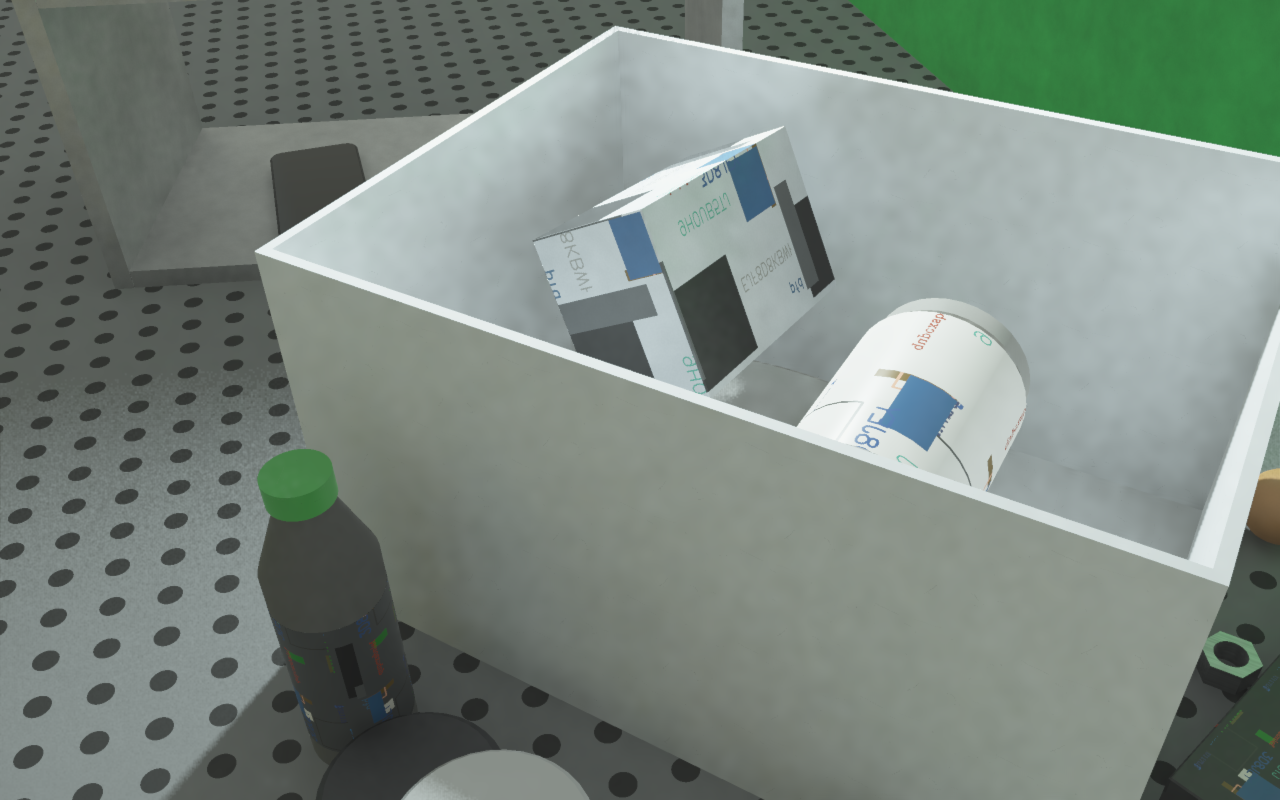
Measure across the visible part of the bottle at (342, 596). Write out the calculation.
Real size ≈ 5.1 cm
Edge pixels: (271, 619), (388, 582)
Size in pixels = √((388 − 271)² + (619 − 582)²) = 123 px
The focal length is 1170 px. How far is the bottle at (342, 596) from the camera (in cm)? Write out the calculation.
Depth = focal length × real size ÷ size in pixels = 1170 × 5.1 ÷ 123 = 48.5 cm
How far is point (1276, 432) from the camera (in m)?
0.736
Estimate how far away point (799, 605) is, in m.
0.453
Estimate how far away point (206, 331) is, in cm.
85.5
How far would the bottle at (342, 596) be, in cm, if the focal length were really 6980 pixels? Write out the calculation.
Depth = focal length × real size ÷ size in pixels = 6980 × 5.1 ÷ 123 = 289.4 cm
